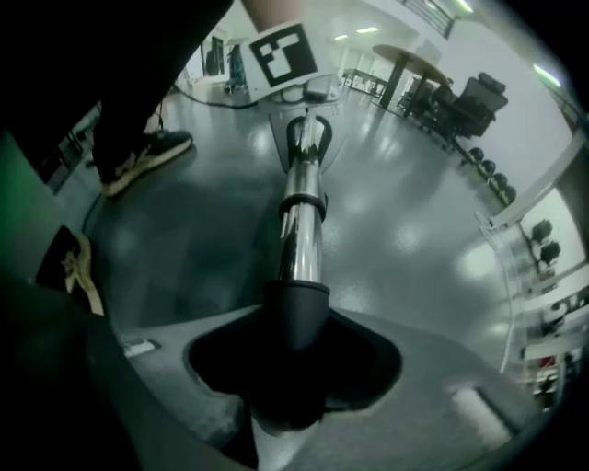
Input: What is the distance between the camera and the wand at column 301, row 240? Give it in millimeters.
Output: Approximately 110mm.
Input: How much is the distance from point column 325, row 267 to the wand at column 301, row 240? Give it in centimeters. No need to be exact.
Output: It's about 9cm.
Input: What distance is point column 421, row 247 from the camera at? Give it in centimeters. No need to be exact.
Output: Approximately 21cm.
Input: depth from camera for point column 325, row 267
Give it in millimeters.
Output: Its depth is about 179mm.
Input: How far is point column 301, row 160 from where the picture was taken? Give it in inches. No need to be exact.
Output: The depth is 6in.
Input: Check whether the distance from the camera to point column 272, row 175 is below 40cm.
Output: yes
